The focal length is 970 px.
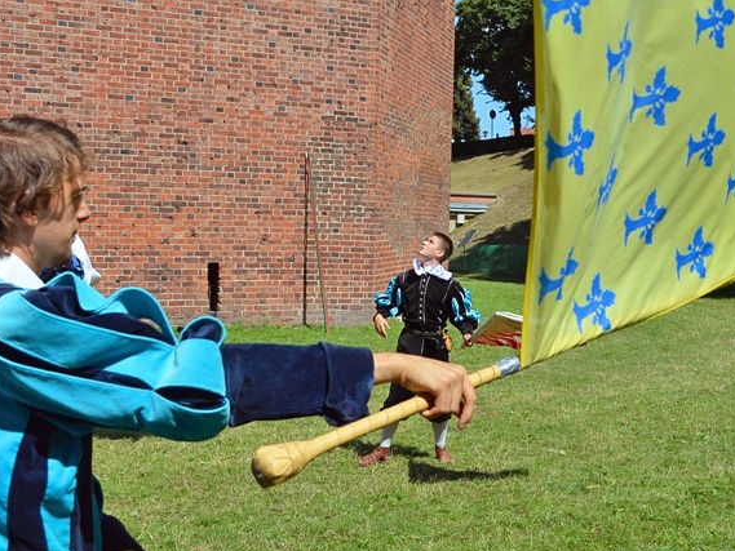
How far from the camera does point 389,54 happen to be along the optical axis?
1717 centimetres

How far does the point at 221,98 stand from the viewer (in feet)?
51.2

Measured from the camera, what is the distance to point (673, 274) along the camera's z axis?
3.30 metres

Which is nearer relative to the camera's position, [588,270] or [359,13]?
[588,270]

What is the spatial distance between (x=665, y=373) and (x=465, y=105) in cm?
6240

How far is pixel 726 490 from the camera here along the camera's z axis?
6971mm

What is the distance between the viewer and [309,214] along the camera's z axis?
53.8 feet

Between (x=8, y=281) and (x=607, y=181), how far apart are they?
6.09 ft

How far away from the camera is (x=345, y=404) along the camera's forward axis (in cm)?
211

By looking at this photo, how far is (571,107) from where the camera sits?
276 cm

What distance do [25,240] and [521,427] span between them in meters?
7.81

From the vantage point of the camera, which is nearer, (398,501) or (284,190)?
(398,501)

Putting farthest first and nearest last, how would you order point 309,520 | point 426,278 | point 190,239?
point 190,239 → point 426,278 → point 309,520

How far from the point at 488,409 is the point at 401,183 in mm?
8803

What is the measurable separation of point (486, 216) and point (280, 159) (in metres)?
31.0

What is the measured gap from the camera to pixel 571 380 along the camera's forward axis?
12347 millimetres

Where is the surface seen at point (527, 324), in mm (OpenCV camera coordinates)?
(463, 141, 2826)

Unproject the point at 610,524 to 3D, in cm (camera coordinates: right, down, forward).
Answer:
(154, 158, 625)

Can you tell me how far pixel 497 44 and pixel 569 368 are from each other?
49.8 metres

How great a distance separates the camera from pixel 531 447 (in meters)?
8.55

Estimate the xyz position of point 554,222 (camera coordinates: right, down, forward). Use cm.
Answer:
(54, -15, 283)

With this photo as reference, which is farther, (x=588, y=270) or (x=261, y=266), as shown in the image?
(x=261, y=266)

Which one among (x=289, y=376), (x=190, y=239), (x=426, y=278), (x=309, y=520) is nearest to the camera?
(x=289, y=376)
